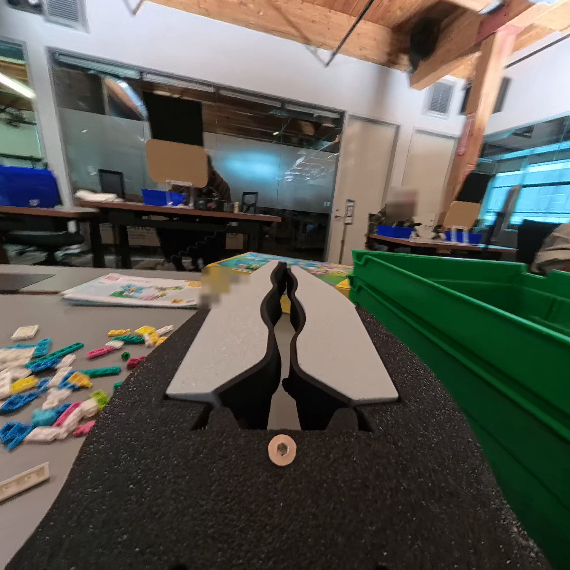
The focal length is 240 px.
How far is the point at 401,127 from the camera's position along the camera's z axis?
3842 mm

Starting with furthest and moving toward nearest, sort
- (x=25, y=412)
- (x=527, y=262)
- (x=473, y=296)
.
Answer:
(x=527, y=262)
(x=473, y=296)
(x=25, y=412)

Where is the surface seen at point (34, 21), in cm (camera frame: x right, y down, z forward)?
(-271.2, -285.3, 258.6)

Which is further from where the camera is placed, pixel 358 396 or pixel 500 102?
pixel 500 102

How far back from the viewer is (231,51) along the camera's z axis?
10.061 feet

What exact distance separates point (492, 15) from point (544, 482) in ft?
14.101

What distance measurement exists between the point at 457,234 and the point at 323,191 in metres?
2.235

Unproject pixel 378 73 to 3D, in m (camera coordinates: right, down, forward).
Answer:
(1.379, -3.119, 3.532)

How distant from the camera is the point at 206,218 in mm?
1641

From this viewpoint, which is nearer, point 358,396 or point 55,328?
point 358,396

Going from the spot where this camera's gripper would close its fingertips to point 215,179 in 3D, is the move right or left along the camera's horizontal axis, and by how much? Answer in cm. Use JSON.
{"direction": "left", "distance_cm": 59.3}

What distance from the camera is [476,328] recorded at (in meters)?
0.110

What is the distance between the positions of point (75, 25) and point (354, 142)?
3674mm

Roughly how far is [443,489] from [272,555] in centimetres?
3.2

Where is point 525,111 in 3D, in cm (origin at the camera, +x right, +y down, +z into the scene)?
(339.4, -244.8, 337.3)

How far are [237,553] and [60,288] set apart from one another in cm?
52.4

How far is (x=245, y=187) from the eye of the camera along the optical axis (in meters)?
3.664

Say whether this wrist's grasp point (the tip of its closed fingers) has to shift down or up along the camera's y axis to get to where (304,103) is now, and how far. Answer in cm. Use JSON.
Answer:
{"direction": "up", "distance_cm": 260.9}

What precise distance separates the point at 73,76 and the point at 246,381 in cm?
460.0

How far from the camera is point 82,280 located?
0.452m

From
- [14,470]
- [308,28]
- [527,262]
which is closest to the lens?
[14,470]

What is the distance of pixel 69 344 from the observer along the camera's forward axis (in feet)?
0.852

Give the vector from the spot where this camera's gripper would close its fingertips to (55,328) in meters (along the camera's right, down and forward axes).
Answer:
(-0.277, 0.062, 0.144)

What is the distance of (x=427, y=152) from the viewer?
4.088m

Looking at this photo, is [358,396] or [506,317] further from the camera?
[506,317]

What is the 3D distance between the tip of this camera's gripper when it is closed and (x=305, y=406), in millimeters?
84

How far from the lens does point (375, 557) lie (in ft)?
0.122
